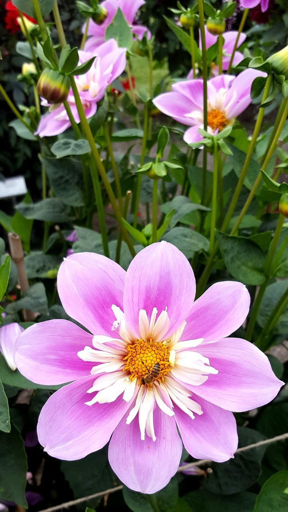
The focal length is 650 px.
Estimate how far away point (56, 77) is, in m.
0.282
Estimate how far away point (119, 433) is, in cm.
26.5
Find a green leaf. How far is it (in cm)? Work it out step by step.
Pixel: (238, 466)
Edge pixels: (217, 493), (263, 434)
Size in pixels = √((263 − 217)² + (493 − 434)²) = 75 px
Actual size ≈ 4.1 cm
Distance = focal length × actual size / size in pixels = 650 × 4.1 / 75 = 35.5 cm
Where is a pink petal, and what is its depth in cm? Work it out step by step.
Pixel: (159, 285)
Edge pixels: (138, 337), (171, 245)
Size in pixels = √((171 − 138)² + (337 − 245)²) = 98 px
Actual size ≈ 4.0 cm
Distance = focal length × actual size / size in pixels = 650 × 4.0 / 98 = 26.5 cm
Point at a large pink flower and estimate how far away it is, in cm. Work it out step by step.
Pixel: (131, 354)
Edge pixels: (29, 327), (271, 399)
Size in pixels = √((271 − 29)² + (399 − 327)²) = 252 px
Actual size ≈ 10.2 cm
Distance = focal length × actual size / size in pixels = 650 × 10.2 / 252 = 26.3 cm
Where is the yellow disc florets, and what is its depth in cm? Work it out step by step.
Pixel: (147, 359)
Edge pixels: (124, 360), (169, 357)
Size in pixels = √((169 − 124)² + (360 − 357)²) = 45 px
Actual size ≈ 1.9 cm
Distance = focal length × actual size / size in pixels = 650 × 1.9 / 45 = 27.4 cm
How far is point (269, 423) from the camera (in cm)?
38.8
